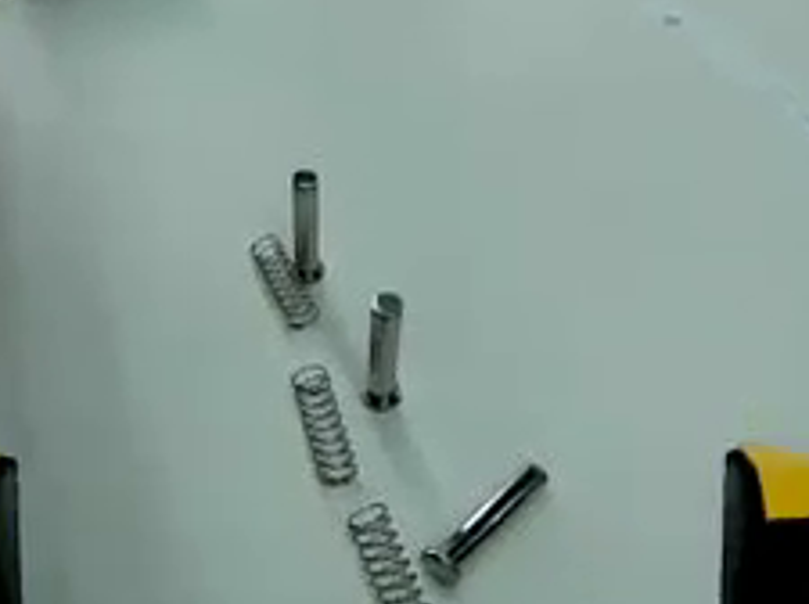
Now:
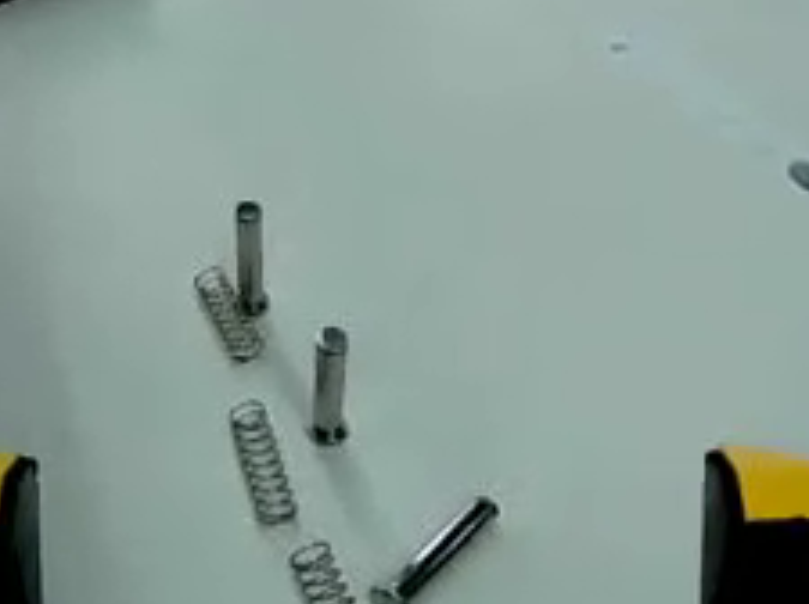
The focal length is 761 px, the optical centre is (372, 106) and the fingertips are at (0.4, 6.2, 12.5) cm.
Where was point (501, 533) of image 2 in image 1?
[549, 500]
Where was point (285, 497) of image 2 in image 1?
[347, 460]
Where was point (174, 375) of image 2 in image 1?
[230, 343]
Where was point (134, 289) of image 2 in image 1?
[191, 259]
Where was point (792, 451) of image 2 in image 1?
out of view
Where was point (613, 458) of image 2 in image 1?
[650, 436]
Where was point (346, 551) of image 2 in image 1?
[401, 514]
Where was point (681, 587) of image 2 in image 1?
[702, 582]
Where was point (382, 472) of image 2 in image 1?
[433, 439]
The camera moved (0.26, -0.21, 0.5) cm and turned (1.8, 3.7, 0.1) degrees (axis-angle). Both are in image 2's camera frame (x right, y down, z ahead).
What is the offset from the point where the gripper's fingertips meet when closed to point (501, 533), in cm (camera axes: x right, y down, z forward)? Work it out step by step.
Match in image 1: (549, 500)
Lens distortion: too large to triangulate
Depth by eye ~ 25.1 cm
Right of the camera ~ 4.8 cm
Down from the camera ~ 16.0 cm
From the fingertips = (right, down, depth) - fingertips = (4.8, 16.0, 25.1) - (0.4, 6.2, 12.5) = (4.4, 9.8, 12.6) cm
Would the fingertips close on that exact spot? no
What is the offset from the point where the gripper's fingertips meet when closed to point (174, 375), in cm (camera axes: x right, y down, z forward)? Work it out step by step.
Match in image 1: (230, 343)
Lens distortion: too large to triangulate
Depth by eye ~ 30.8 cm
Right of the camera ~ -8.6 cm
Down from the camera ~ 11.7 cm
From the fingertips = (right, down, depth) - fingertips = (-8.6, 11.7, 30.8) - (0.4, 6.2, 12.5) = (-9.0, 5.5, 18.3) cm
Would the fingertips close on that exact spot? no
